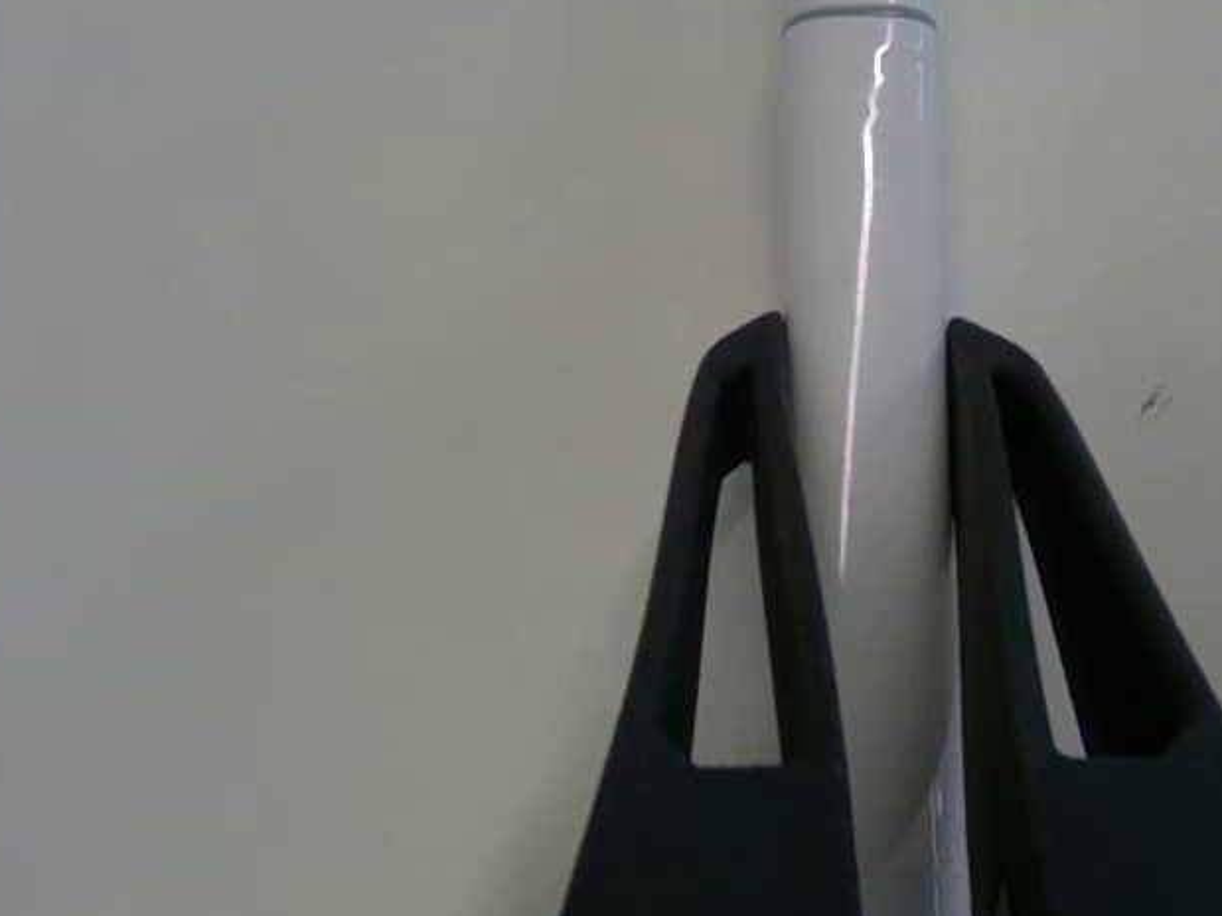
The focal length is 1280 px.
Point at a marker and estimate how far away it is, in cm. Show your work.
Pixel: (863, 180)
Endpoints: (792, 344), (942, 340)
Size in the image = √((942 − 792)² + (344 − 340)²) = 150 px
Actual size ≈ 1.4 cm
Distance = focal length × actual size ÷ size in the image = 1280 × 1.4 ÷ 150 = 11.9 cm
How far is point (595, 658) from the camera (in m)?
0.130
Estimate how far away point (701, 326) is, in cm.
13.9
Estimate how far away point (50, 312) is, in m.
0.140
